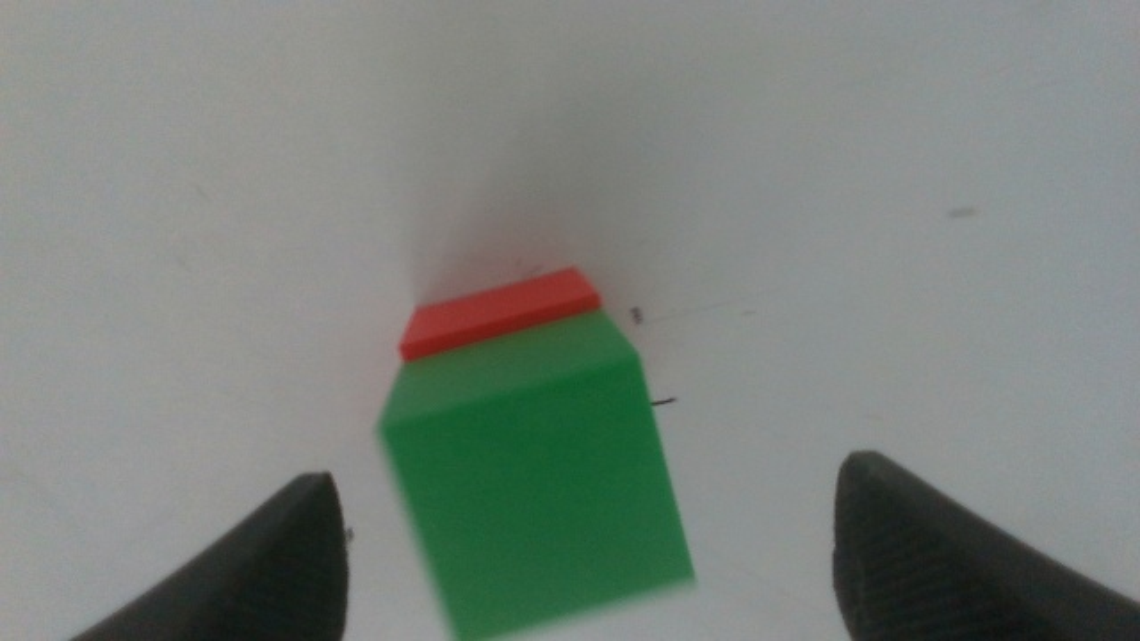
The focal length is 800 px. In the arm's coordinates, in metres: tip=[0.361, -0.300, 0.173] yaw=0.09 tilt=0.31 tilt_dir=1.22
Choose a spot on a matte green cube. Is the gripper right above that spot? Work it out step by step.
Matte green cube: at (521, 430)
Going straight down, the gripper lands at: (577, 463)
Error right in the image ≈ -0.009 m
Error up in the image ≈ 0.007 m
Image right, in the arm's axes = (cos(yaw), sin(yaw)) = (cos(0.09), sin(0.09)) = (0.996, 0.090)
Image up, in the arm's axes = (-sin(yaw), cos(yaw)) = (-0.090, 0.996)
Move = error right × image right + error up × image up = -0.009 × (0.996, 0.090) + 0.007 × (-0.090, 0.996) = (-0.010, 0.006) m
Goal = tip + move = (0.361, -0.300) + (-0.010, 0.006) = (0.351, -0.294) m
Length of the move = √((-0.010)² + 0.006²) = 0.012 m
Lined up (within 0.02 m)? 0.012 < 0.02, so yes
